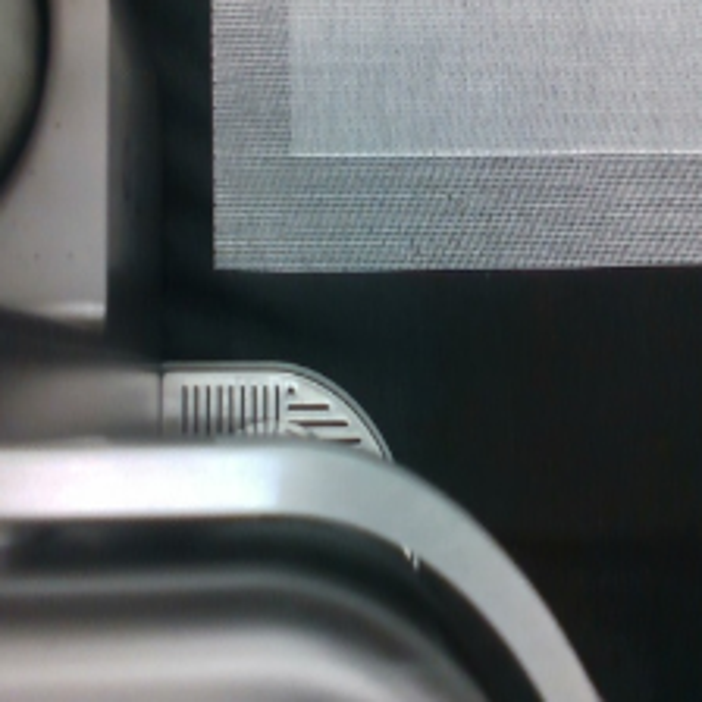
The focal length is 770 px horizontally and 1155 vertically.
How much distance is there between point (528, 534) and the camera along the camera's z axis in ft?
1.363

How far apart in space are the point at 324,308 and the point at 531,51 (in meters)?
0.149

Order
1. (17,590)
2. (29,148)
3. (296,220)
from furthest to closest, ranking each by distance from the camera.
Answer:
(296,220), (29,148), (17,590)

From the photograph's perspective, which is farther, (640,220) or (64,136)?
(640,220)

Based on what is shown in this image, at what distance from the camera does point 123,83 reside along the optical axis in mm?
298

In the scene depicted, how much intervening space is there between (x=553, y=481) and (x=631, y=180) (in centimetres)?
11.9

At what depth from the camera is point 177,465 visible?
116 mm

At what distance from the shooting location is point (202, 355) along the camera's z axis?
1.302 feet

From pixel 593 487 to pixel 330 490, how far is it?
33.1cm

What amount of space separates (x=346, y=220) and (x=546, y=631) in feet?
1.001

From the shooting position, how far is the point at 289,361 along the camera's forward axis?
406mm

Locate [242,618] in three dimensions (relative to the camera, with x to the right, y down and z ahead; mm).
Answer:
(-17, 25, 108)

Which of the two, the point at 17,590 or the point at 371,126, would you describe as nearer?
the point at 17,590

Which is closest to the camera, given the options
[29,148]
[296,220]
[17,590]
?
[17,590]

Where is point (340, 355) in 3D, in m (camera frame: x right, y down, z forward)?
(-0.012, 0.001, 0.409)

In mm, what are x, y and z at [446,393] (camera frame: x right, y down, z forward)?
(45, 15, 414)

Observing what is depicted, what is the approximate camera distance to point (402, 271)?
0.415 meters

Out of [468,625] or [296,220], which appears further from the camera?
[296,220]

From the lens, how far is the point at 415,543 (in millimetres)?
118

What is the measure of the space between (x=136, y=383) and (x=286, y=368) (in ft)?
0.275

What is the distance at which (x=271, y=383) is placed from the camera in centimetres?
38.4

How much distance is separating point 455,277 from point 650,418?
0.388ft

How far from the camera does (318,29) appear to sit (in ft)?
1.364
